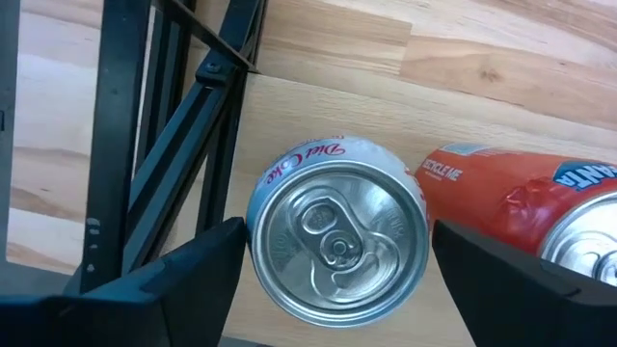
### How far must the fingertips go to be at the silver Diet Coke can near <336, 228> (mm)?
12 millimetres

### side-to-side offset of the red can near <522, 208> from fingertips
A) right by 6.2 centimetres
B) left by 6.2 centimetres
A

